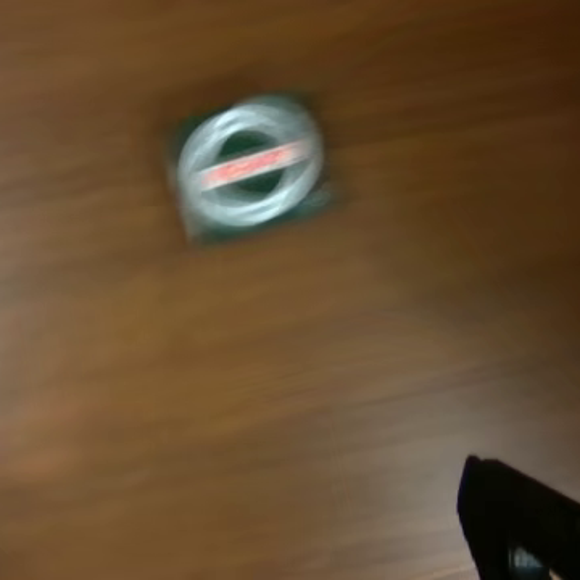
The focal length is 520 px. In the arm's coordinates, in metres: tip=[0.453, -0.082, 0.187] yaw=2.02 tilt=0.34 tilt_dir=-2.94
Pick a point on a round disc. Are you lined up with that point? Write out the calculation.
Round disc: at (252, 165)
Where the gripper would land: (193, 315)
Error right in the image ~ 0.028 m
Error up in the image ~ 0.078 m
Image right, in the arm's axes = (cos(yaw), sin(yaw)) = (cos(2.02), sin(2.02)) = (-0.434, 0.901)
Image up, in the arm's axes = (-sin(yaw), cos(yaw)) = (-0.901, -0.434)
Move = error right * image right + error up * image up = 0.028 * (-0.434, 0.901) + 0.078 * (-0.901, -0.434) = (-0.082, -0.009) m
Goal = tip + move = (0.453, -0.082) + (-0.082, -0.009) = (0.371, -0.091) m
Distance to move = sqrt((-0.082)**2 + (-0.009)**2) = 0.082 m
Lined up (within 0.02 m)? 0.082 >= 0.02, so no
